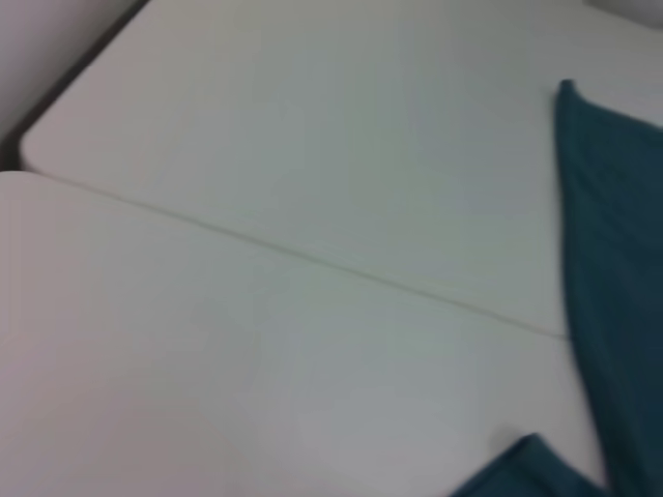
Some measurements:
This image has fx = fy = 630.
Between the surface at (x=316, y=89) and the surface at (x=345, y=95), the distance is 2 cm.
The camera sees the surface at (x=345, y=95) at a depth of 49 cm.
From the viewpoint of this photo, the surface at (x=237, y=339) is 31 cm away.
By my estimate, the surface at (x=316, y=89) is 49 cm from the camera.
Looking at the surface at (x=263, y=340) and the surface at (x=401, y=77), the one further back is the surface at (x=401, y=77).
Checking the surface at (x=106, y=156) against the surface at (x=432, y=395), the farther from the camera turns out to be the surface at (x=106, y=156).
